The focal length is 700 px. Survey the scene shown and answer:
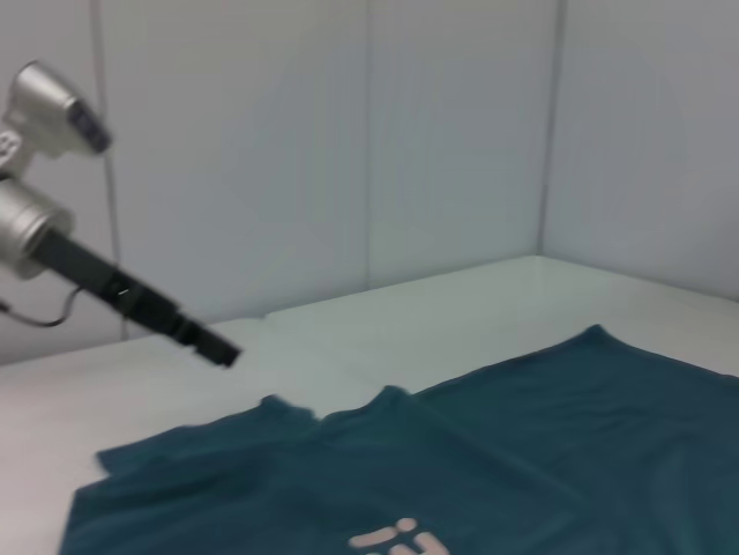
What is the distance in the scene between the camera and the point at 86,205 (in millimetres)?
868

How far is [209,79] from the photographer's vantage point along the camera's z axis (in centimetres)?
92.0

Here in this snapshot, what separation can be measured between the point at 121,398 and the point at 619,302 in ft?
2.331

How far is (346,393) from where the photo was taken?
2.478ft

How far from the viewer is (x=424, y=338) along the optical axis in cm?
91.6

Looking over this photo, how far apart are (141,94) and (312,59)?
24.9 centimetres

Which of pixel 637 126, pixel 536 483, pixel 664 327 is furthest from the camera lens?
pixel 637 126

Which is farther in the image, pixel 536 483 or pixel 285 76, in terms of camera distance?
pixel 285 76

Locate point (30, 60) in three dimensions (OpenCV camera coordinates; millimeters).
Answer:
(-387, -247, 793)

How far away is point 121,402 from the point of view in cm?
73.9

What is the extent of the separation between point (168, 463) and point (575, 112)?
951 mm

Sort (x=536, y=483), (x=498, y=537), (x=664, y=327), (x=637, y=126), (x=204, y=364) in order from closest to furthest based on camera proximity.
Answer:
(x=498, y=537)
(x=536, y=483)
(x=204, y=364)
(x=664, y=327)
(x=637, y=126)

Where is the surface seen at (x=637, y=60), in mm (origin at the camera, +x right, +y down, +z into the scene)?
(419, -352, 1130)

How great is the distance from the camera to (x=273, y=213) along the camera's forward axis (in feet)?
3.348

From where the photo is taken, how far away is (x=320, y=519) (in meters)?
0.522

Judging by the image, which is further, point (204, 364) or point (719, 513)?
point (204, 364)

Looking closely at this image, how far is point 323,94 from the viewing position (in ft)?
3.354

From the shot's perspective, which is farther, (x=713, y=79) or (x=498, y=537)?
(x=713, y=79)

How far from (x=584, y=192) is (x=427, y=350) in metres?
0.550

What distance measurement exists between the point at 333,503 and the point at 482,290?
63.9 centimetres

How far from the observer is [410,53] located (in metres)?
1.090

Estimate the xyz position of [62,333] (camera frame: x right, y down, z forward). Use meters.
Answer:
(-0.393, 0.066, 0.888)

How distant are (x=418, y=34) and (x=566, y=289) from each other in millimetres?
464
